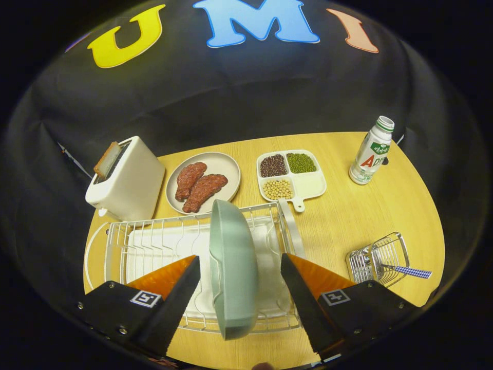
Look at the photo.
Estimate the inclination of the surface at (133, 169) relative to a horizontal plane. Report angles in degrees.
Approximately 89°
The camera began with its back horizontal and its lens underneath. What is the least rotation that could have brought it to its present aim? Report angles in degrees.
Approximately 37°
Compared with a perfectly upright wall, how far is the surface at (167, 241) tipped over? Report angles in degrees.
Approximately 83°
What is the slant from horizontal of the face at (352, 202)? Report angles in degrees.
Approximately 0°
